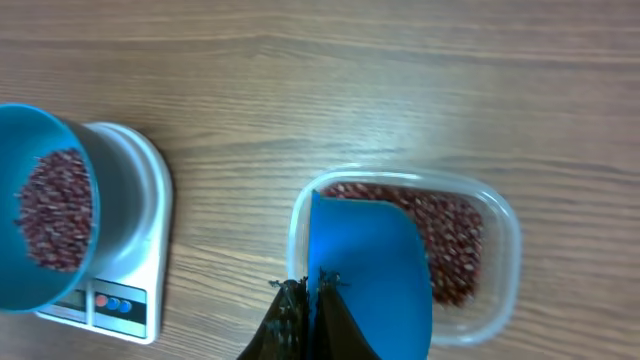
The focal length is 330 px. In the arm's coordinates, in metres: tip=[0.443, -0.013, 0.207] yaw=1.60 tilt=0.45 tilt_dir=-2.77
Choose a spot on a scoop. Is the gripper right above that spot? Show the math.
Scoop: pixel (370, 270)
Spot straight below the gripper: (355, 215)
Gap right in the picture ≈ 0.016 m
Gap up in the picture ≈ 0.006 m, after correcting for the viewing angle (in raw pixels, the point is below the landing spot)
Picture right, in the arm's axes = (cos(yaw), sin(yaw)) = (cos(1.60), sin(1.60)) = (-0.029, 1.000)
Picture up, in the arm's axes = (-sin(yaw), cos(yaw)) = (-1.000, -0.029)
Move = gap right * picture right + gap up * picture up = 0.016 * (-0.029, 1.000) + 0.006 * (-1.000, -0.029) = (-0.006, 0.016) m
Goal = tip + move = (0.443, -0.013) + (-0.006, 0.016) = (0.437, 0.003) m
Length of the move = sqrt((-0.006)^2 + 0.016^2) = 0.017 m
Lined up (within 0.02 m)? 0.017 < 0.02, so yes
